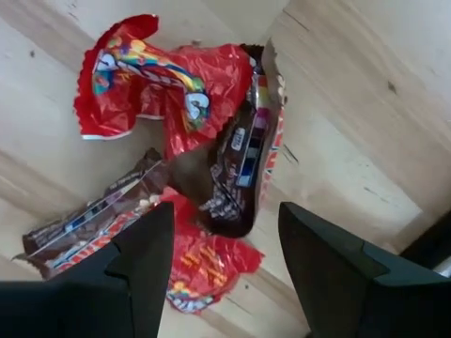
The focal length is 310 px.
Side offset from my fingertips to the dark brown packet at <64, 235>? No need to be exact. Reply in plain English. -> For the dark brown packet at <64, 235>: 82 mm left.
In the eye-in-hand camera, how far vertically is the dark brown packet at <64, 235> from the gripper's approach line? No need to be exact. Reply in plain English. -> Offset is 31 mm down.
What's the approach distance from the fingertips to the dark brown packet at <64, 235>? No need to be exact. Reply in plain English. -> Looks like 36 mm.
